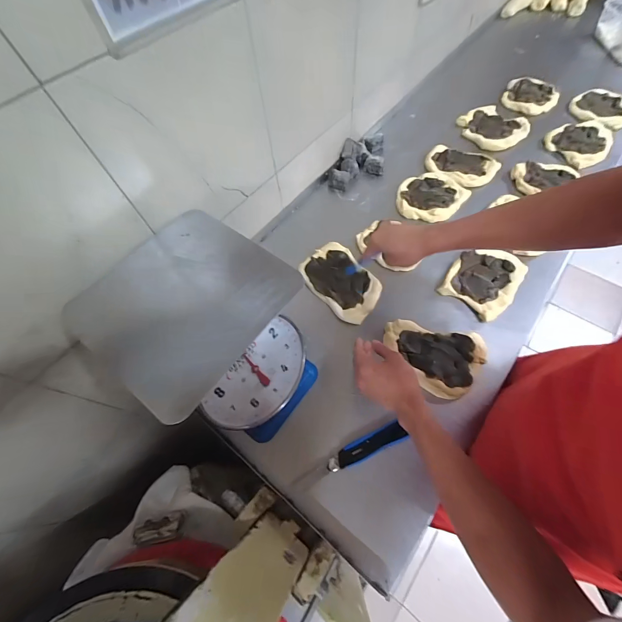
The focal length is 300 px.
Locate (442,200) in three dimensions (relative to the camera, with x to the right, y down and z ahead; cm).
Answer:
(33.1, -27.8, 75.4)

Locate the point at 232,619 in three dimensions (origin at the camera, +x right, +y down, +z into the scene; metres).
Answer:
(-0.069, 0.271, 0.262)

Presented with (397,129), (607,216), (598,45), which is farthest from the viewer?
(598,45)

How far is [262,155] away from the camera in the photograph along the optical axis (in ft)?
2.037

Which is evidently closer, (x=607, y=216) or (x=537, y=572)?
(x=537, y=572)

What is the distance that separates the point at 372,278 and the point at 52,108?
556 mm

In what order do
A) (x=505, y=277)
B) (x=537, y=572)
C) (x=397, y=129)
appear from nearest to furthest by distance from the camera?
(x=537, y=572), (x=505, y=277), (x=397, y=129)

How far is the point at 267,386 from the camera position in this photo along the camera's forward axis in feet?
1.722

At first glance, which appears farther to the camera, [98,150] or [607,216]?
[98,150]

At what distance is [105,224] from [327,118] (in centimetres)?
55.9

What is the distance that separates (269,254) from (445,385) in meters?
0.394

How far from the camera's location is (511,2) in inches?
46.07

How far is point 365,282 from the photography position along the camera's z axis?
664 mm

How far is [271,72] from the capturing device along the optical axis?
53.9 centimetres

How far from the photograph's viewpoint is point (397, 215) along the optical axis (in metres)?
0.774

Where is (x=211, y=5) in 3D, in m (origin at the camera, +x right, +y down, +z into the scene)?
(-0.130, -0.402, 0.393)

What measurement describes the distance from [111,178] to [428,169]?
0.750m

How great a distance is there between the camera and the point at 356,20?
633 millimetres

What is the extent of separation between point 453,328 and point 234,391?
452mm

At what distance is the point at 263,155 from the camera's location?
2.051 ft

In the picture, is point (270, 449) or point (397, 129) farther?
point (397, 129)

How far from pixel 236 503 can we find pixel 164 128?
589 mm

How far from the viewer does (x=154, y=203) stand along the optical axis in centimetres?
48.0
